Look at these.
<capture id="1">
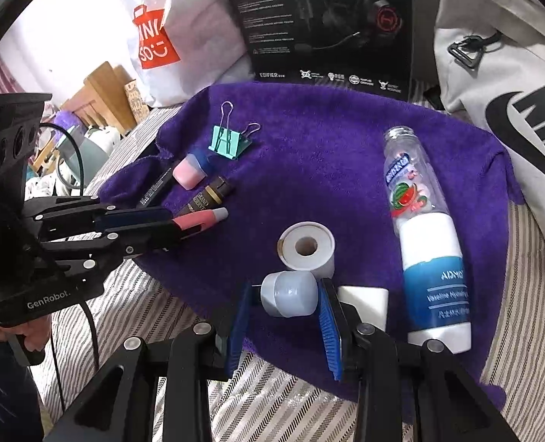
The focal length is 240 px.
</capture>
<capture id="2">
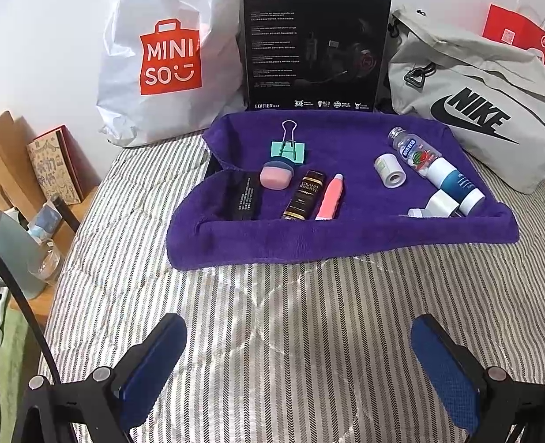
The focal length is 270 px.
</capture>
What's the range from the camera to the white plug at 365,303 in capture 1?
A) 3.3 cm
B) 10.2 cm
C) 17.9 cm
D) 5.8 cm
B
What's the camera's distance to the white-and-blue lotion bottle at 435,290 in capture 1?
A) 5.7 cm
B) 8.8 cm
B
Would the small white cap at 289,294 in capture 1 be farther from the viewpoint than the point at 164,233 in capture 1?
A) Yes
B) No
B
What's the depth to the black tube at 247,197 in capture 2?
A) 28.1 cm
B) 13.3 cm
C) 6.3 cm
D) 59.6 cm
A
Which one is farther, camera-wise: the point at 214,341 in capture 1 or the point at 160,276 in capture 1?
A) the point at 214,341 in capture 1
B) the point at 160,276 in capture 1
B
